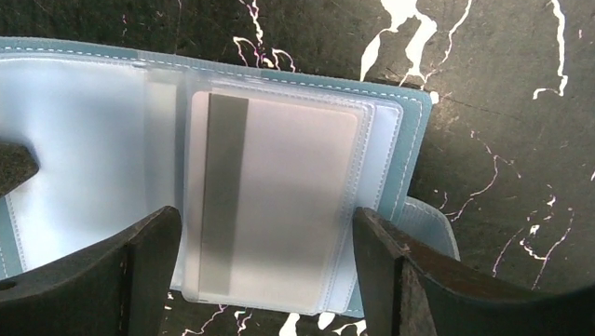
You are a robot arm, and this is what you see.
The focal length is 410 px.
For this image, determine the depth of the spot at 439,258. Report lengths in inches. 3.7 in.
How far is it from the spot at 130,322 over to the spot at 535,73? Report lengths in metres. 0.145 m.
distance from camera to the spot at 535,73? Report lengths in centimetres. 13.6 cm.
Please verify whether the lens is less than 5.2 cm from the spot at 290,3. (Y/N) N.
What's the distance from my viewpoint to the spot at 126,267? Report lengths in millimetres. 97 mm.
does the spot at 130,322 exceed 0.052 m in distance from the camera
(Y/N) Y.
